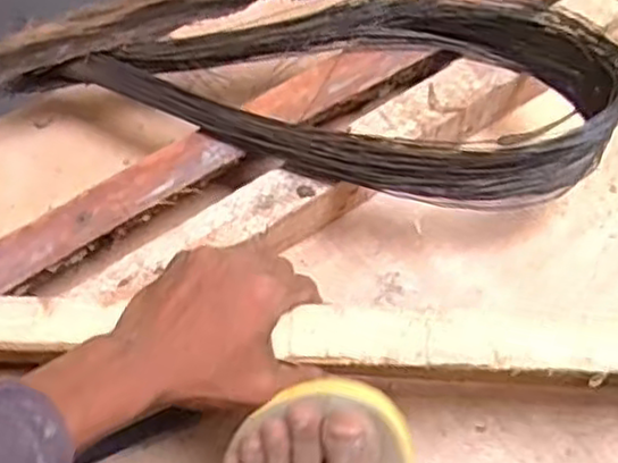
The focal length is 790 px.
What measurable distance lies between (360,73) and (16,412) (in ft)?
1.148

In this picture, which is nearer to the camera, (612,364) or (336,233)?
(612,364)

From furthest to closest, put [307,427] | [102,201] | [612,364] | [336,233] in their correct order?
[336,233]
[102,201]
[612,364]
[307,427]

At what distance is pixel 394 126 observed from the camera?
1.848 ft

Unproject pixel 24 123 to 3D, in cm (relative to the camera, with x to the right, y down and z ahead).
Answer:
(-22.4, -8.5, 61.8)

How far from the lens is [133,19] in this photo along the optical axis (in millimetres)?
564

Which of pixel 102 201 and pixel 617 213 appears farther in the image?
pixel 617 213

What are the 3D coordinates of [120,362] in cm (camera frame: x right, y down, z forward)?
(-9.2, 6.4, 38.3)

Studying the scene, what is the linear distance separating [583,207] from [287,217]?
0.738 ft

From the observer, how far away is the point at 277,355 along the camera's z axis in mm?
436

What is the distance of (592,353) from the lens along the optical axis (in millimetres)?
441

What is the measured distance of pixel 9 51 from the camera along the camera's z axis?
1.792ft

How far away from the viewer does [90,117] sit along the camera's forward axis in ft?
2.033

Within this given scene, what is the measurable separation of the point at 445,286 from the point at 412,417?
0.324 feet

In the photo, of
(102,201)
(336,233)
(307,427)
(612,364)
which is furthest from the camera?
(336,233)

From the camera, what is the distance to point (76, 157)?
60.5cm

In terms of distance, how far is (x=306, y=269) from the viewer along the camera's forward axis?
57.5cm

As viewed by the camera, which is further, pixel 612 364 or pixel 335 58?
pixel 335 58

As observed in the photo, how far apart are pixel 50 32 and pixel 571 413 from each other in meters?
0.440

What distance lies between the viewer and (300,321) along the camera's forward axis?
44.5 centimetres

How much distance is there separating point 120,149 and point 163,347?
10.28 inches

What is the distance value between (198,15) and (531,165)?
259 mm

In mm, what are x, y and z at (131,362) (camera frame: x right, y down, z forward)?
(-87, 64, 385)
